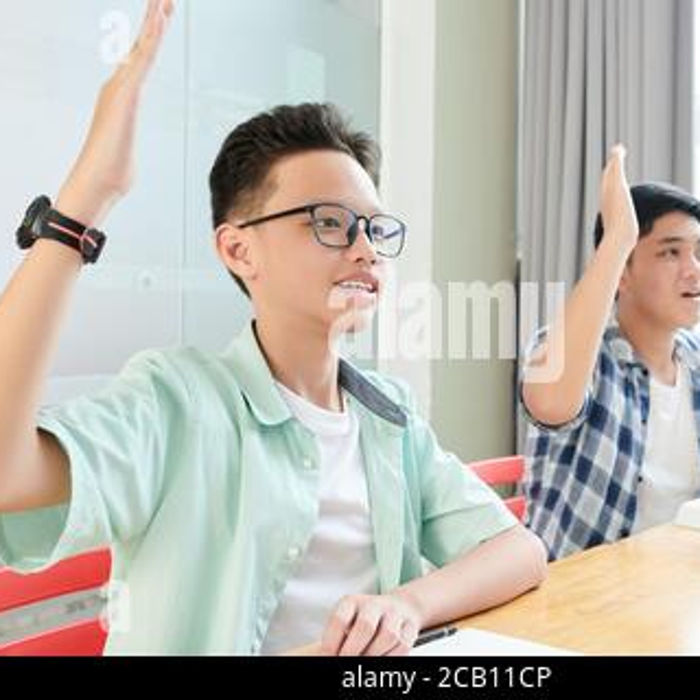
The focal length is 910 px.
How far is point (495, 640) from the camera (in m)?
0.884
